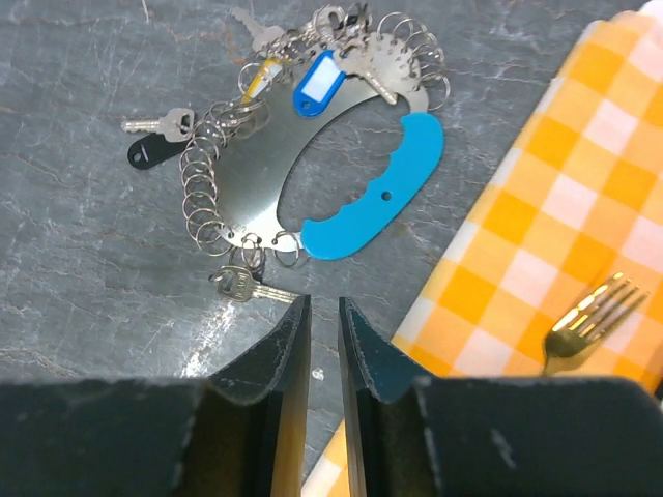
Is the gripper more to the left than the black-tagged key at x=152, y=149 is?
no

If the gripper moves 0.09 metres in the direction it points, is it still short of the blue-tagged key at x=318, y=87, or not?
yes

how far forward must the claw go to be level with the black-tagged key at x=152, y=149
~14.7 centimetres

